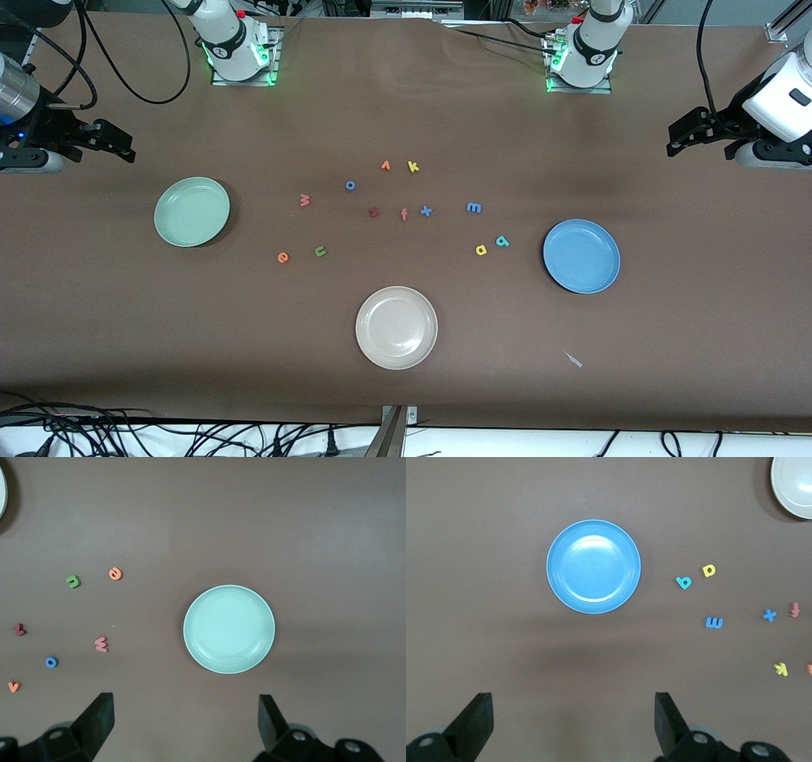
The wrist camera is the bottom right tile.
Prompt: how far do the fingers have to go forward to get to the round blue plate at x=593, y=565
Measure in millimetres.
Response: 439

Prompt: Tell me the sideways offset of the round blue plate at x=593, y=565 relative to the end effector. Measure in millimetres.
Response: 13 right

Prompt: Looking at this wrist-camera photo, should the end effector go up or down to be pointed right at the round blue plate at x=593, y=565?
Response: up

